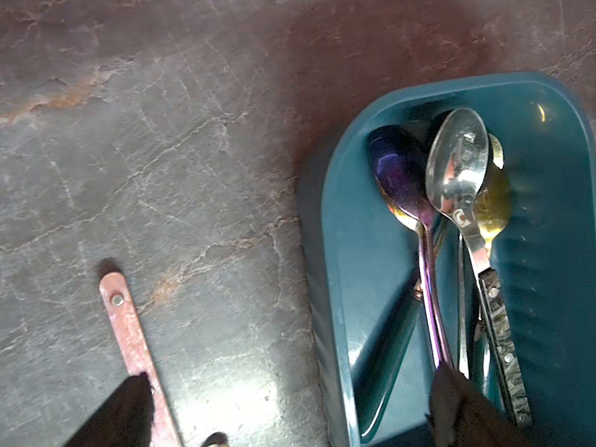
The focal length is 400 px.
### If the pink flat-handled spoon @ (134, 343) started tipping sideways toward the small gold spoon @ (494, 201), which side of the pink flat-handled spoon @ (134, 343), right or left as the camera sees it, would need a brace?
right

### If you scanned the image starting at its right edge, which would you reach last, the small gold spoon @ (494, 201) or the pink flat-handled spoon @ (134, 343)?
the pink flat-handled spoon

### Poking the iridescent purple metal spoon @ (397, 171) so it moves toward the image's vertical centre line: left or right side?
right

